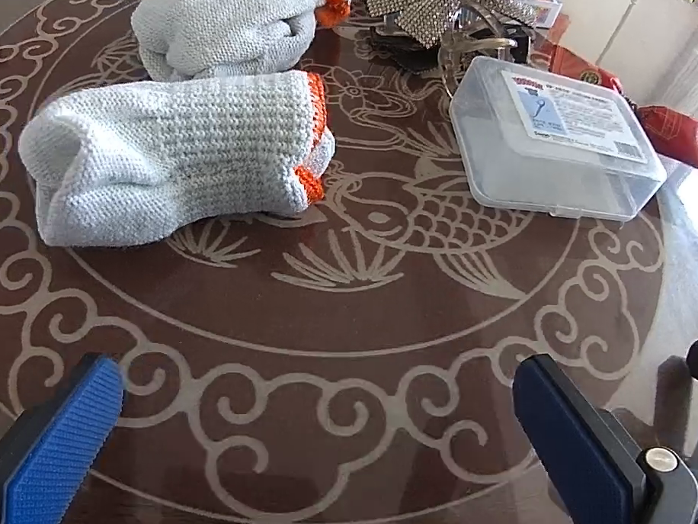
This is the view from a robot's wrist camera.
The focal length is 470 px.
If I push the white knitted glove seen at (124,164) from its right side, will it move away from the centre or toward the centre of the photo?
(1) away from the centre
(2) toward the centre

1

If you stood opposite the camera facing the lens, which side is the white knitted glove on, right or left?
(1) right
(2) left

1

